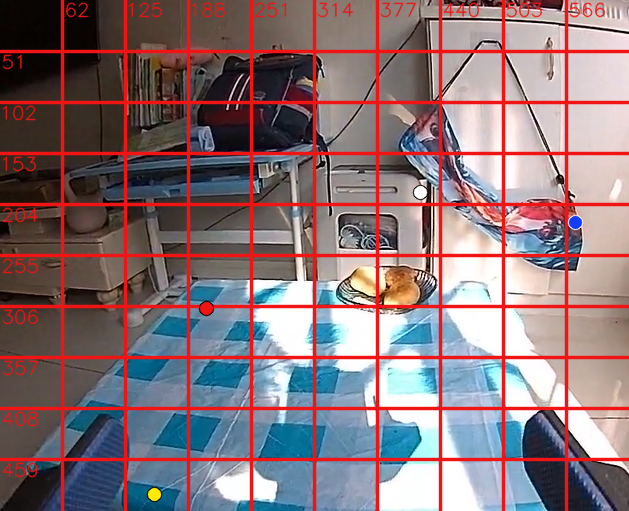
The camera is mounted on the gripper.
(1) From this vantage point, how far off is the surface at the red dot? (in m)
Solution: Roughly 0.73 m.
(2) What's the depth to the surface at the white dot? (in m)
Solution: Roughly 1.47 m.
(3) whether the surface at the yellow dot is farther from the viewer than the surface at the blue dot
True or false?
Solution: False.
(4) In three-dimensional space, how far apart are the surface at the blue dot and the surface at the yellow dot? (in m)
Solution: Roughly 1.35 m.
